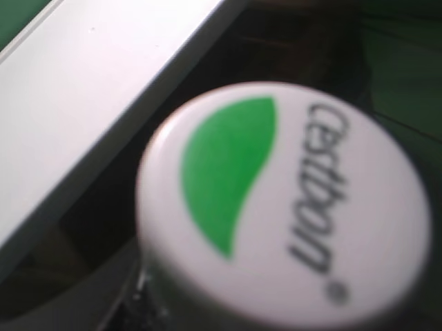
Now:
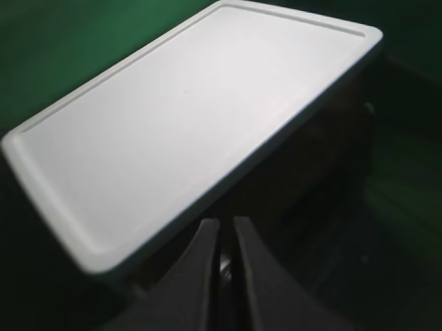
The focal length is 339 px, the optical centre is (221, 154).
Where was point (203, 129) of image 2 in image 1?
[100, 67]
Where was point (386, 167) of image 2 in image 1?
[407, 72]
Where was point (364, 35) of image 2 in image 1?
out of view
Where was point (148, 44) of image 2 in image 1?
out of view
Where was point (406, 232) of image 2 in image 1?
[439, 145]
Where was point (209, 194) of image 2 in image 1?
[95, 150]
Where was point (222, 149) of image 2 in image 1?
[116, 86]
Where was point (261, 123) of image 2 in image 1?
[165, 38]
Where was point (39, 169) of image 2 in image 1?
out of view
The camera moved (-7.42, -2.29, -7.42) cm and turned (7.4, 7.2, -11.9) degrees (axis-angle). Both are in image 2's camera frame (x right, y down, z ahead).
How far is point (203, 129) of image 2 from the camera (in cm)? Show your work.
Same point in image 1: (100, 67)
Lens distortion: small
Without the rotation = (100, 67) rotated by (-7.4, -7.2, 11.9) degrees = (71, 81)
Disparity in x = 71 - 203 = -132 px
Pixels from centre = 71 - 221 = -150 px
Depth = (focal length * move right - pixels from centre * move ahead) / disparity = (339 * (-7.42) - (-150) * (-7.42)) / (-132) = (-2515.38 - 1113) / (-132) = -3628.38 / (-132) = 27.5 cm
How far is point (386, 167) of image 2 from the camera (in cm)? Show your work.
Same point in image 1: (407, 72)
Lens distortion: small
Without the rotation = (407, 72) rotated by (-7.4, -7.2, 11.9) degrees = (360, 153)
Disparity in x = 360 - 386 = -26 px
Pixels from centre = 360 - 221 = 139 px
Depth = (focal length * move right - pixels from centre * move ahead) / disparity = (339 * (-7.42) - 139 * (-7.42)) / (-26) = (-2515.38 - (-1031.38)) / (-26) = -1484 / (-26) = 57.1 cm
